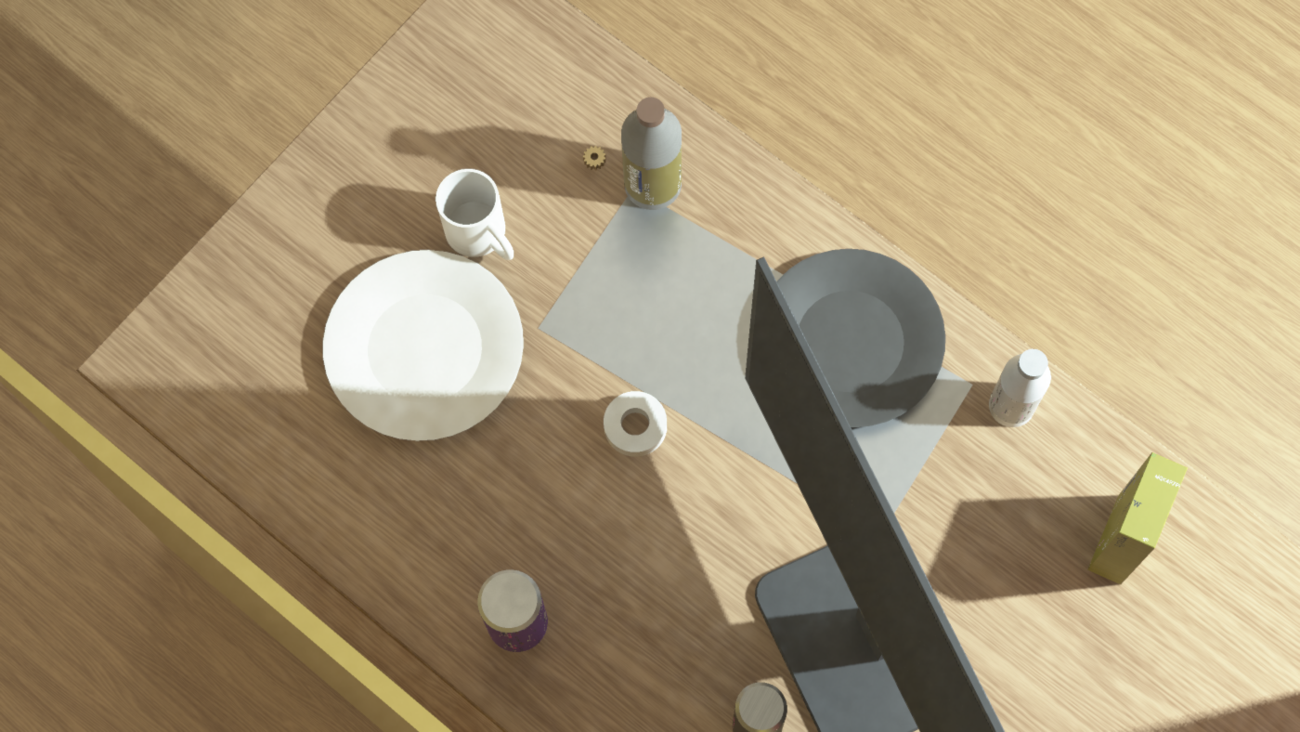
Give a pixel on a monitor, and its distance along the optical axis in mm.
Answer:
[866,555], 2060 mm

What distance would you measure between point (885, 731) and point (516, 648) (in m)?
0.403

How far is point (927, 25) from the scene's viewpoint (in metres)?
3.296

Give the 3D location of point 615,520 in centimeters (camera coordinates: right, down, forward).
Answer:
(-3.8, 17.1, 238.4)

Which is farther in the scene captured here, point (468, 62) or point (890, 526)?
point (468, 62)

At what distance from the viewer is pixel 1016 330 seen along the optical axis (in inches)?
123.81

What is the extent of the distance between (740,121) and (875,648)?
1.164 meters

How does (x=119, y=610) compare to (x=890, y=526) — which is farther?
(x=119, y=610)

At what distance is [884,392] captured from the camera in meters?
2.415

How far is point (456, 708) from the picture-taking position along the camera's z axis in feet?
9.804

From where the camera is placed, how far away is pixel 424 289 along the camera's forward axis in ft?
8.081

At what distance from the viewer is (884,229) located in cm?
319.5

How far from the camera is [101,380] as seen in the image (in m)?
2.441

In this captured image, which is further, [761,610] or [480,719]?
[480,719]

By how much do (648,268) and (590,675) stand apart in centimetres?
47.1

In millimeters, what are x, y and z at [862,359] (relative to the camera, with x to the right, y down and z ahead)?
(239, -7, 2431)

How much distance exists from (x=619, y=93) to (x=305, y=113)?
874 mm

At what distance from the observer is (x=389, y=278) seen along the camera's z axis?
246.0 centimetres
